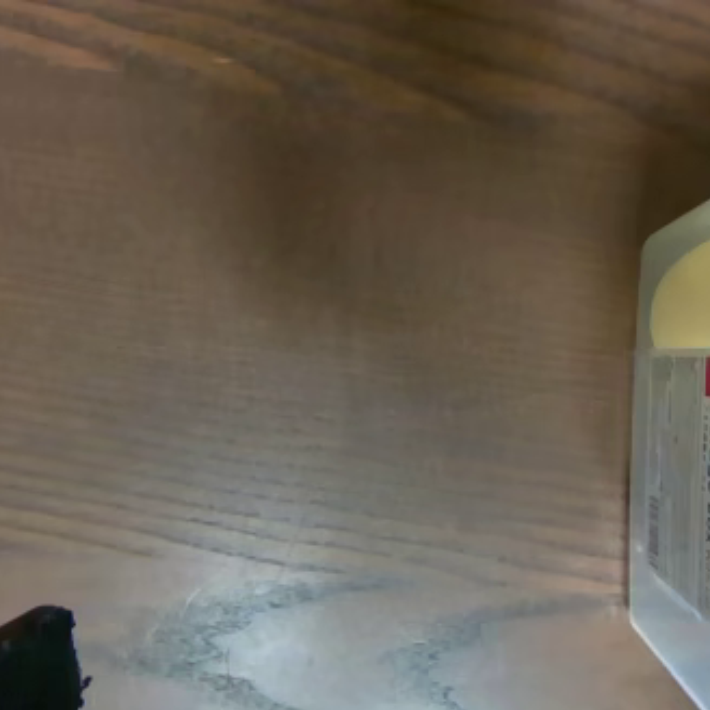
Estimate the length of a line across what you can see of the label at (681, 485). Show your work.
Actual size: about 7.9 cm
Opposite edges: (678, 595), (686, 350)
Size in the image = sqrt((686 - 678)^2 + (595 - 350)^2) = 245 px
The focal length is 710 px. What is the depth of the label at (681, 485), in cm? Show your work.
Distance = focal length * actual size / size in the image = 710 * 7.9 / 245 = 22.9 cm
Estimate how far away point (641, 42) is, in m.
0.275
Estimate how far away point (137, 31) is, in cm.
25.8
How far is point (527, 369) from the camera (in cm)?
27.8
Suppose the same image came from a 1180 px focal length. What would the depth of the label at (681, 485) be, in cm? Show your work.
Distance = focal length * actual size / size in the image = 1180 * 7.9 / 245 = 38.0 cm
